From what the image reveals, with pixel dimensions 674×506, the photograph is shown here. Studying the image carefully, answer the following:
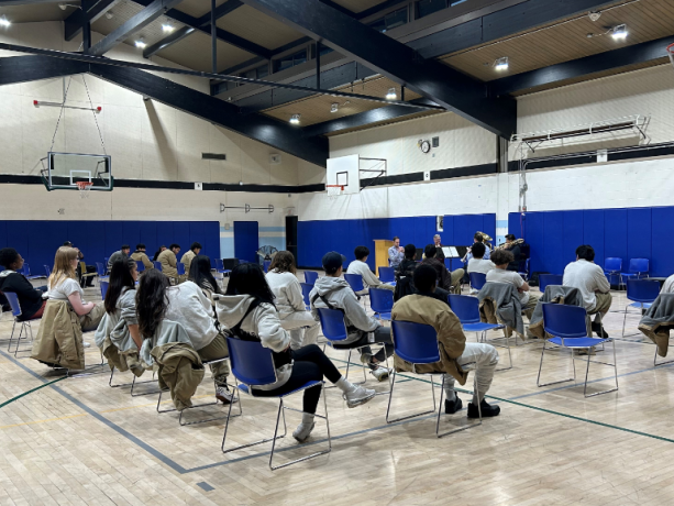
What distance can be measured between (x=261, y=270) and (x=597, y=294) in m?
4.30

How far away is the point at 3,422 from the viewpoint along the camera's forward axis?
4.93m

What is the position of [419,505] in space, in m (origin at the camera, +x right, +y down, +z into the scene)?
(0.42, 1.27, 3.14)

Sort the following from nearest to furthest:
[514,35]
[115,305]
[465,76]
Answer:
[115,305]
[514,35]
[465,76]

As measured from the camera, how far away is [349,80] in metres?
16.1

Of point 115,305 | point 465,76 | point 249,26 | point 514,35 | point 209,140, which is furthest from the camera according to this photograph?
point 209,140

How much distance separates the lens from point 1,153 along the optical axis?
19.4m

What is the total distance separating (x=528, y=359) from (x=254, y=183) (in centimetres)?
1826

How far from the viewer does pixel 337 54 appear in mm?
16005

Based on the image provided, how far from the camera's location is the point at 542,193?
1567cm

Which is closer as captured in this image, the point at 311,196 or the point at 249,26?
the point at 249,26

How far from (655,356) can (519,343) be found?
69.0 inches

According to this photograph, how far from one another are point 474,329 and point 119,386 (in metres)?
3.44

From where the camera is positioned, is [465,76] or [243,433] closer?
[243,433]

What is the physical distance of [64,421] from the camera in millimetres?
4920

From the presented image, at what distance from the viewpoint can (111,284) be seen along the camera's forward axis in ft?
18.4

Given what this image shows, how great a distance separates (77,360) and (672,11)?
35.7 ft

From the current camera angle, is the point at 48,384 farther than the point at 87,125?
No

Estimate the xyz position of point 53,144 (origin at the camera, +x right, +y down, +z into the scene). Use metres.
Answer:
(-8.75, -3.35, 20.11)

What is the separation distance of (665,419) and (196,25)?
55.6 feet

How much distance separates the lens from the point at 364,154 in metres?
21.4

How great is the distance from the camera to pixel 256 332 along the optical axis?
401 centimetres

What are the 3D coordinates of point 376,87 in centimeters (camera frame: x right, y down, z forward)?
(105, -437, 1656)
